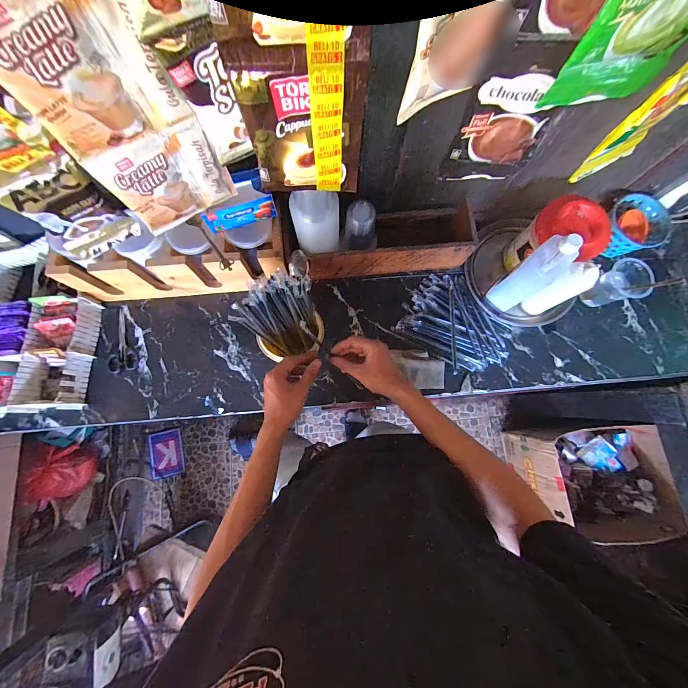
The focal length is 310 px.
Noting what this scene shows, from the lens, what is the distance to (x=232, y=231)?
2.012 feet

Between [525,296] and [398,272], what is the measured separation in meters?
0.287

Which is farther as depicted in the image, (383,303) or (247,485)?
(383,303)

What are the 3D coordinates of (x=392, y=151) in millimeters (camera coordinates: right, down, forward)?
(89, -353, 560)

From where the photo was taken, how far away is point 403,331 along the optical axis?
730 mm

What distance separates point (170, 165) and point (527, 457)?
1.399 metres

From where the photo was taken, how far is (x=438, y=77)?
0.817 feet

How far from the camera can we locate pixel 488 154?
32.6 centimetres

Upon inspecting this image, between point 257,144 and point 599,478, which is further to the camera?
point 599,478

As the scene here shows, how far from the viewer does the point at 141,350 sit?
0.712 m

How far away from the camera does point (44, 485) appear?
104.6 cm

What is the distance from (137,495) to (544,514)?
1.480m

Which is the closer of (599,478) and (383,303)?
(383,303)

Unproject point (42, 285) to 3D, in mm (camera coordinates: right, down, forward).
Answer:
(-662, -128, 670)

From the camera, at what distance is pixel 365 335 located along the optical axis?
0.737m

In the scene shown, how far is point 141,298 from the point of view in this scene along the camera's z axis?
73.3 cm

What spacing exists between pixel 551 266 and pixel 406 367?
13.40 inches

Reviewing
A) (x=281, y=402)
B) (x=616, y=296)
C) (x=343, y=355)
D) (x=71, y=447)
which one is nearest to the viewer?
(x=281, y=402)

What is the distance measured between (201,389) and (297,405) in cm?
32.2

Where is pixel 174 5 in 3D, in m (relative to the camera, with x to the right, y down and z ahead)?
(-0.098, -0.196, 0.177)

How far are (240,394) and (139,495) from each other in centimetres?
98.1

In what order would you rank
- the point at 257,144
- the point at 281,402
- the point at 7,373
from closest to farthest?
the point at 257,144 < the point at 281,402 < the point at 7,373

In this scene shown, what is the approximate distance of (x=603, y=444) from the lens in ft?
3.851
